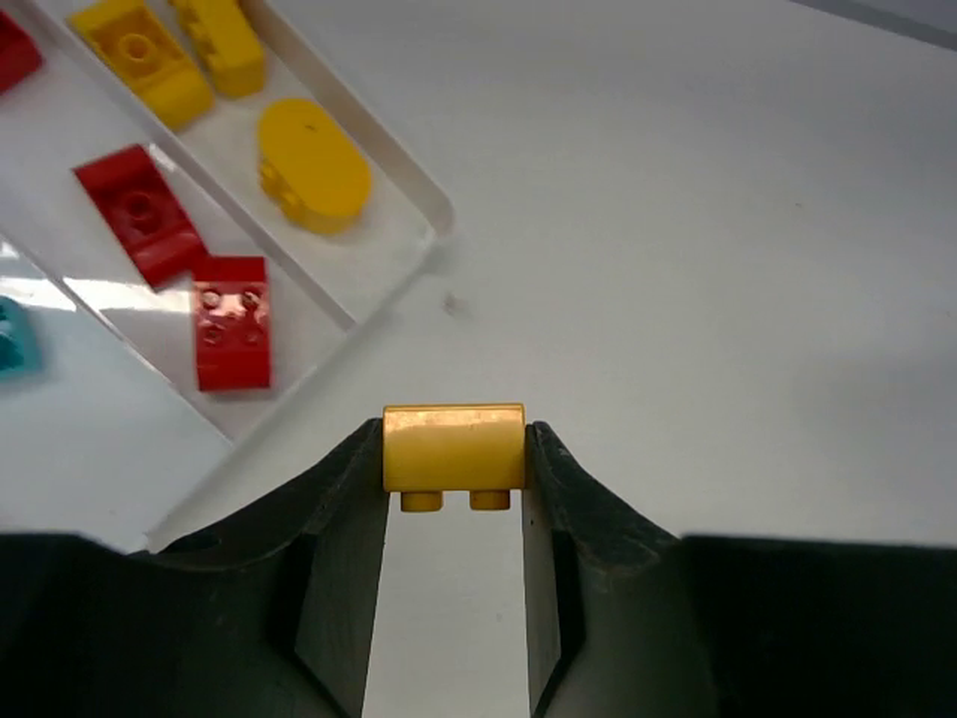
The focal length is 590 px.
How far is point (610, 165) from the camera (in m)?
0.379
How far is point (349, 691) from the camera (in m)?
0.100
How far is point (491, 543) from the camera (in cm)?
32.9
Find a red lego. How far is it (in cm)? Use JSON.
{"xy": [124, 183], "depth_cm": 25.8}
